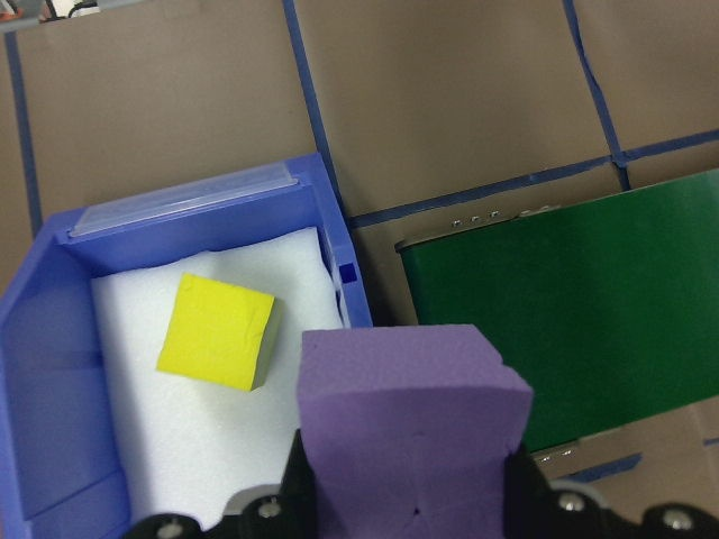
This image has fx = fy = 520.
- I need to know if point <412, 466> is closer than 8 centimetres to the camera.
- no
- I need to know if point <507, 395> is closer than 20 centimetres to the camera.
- yes
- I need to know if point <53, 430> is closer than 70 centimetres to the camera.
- yes
